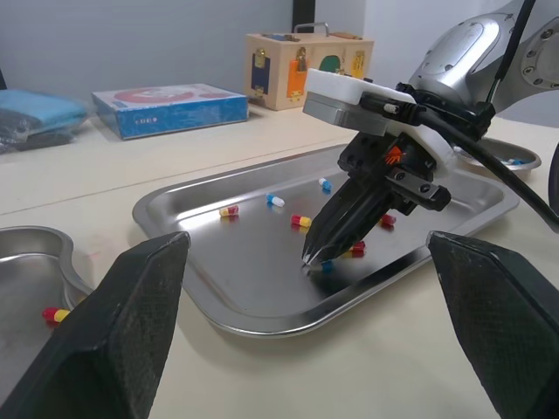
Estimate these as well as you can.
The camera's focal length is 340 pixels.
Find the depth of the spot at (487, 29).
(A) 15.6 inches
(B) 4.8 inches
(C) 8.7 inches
C
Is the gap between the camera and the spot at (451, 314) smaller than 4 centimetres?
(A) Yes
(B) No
B
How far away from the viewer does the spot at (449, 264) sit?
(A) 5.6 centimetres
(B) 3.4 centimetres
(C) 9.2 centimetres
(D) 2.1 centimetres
C
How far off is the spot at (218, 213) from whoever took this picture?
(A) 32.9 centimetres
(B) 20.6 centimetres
A
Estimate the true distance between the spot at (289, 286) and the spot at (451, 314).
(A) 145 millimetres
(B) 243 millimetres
A
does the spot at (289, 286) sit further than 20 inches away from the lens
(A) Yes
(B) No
B
